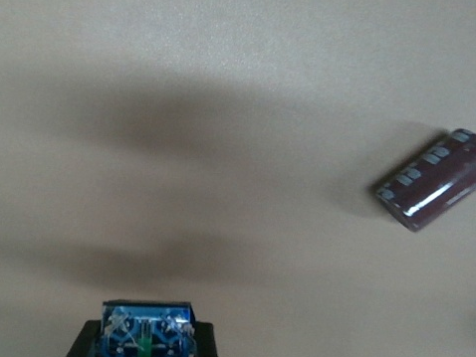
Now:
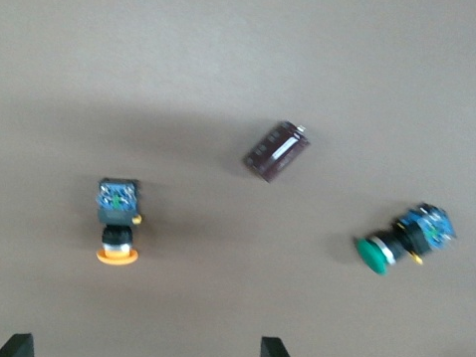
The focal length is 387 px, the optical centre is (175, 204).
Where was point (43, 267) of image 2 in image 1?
[29, 329]
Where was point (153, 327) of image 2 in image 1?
out of view
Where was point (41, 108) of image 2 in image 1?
[34, 81]
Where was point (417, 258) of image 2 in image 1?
out of view
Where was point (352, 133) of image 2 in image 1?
out of view
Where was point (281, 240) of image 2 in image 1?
[407, 315]
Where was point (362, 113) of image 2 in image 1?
out of view
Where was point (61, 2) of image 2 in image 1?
out of view
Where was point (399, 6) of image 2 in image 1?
out of view
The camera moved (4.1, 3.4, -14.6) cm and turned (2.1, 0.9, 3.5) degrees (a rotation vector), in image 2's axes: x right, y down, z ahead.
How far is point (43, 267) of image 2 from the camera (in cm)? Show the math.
Match in image 1: (29, 329)
Lens distortion: small
Corrected for the turn = (29, 329) rotated by (-2.1, -0.9, -3.5) degrees = (29, 355)
Disparity in y = 355 − 267 = 88 px
Pixels from centre = 355 − 204 = 151 px
Depth = (focal length × move down − pixels from centre × move ahead) ÷ disparity = (387 × 3.4 − 151 × (-14.6)) ÷ 88 = (1315.8 − (-2204.6)) ÷ 88 = 3520.4 ÷ 88 = 40.0 cm
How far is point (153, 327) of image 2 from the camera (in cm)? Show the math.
Match in image 1: out of view, so can't triangulate
Depth by eye ≈ 41.9 cm
